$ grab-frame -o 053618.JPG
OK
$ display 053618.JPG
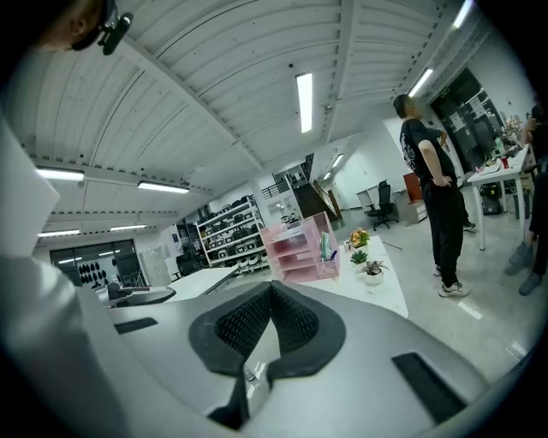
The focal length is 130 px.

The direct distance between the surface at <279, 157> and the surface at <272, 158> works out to 0.2 m.
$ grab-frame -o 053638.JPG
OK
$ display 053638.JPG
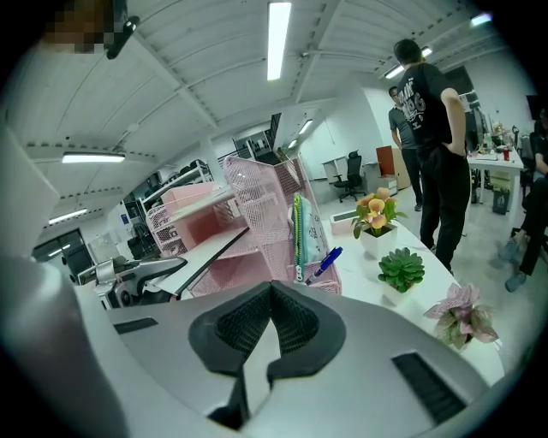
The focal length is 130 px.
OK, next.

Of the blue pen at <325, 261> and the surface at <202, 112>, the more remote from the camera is the surface at <202, 112>.
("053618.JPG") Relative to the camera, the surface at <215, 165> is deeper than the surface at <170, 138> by 1.3 m.
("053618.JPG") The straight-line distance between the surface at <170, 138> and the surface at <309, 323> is 2.6 m.
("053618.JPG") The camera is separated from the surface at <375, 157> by 2.9 m.
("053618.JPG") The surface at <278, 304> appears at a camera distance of 0.1 m.
